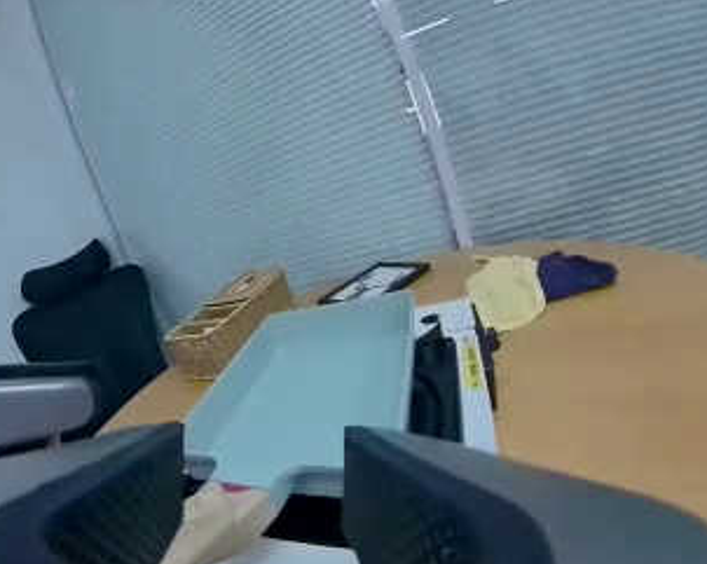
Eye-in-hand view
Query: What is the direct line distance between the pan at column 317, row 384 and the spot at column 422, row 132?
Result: 0.635 m.
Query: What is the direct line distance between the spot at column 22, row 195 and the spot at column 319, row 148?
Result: 0.995 m.
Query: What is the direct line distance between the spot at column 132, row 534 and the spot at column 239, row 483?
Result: 0.115 m.
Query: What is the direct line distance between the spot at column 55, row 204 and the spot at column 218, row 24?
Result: 0.825 m.
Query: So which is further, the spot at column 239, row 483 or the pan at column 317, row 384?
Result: The pan at column 317, row 384.
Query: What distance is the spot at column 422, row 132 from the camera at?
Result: 0.753 m.
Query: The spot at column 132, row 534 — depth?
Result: 0.070 m.
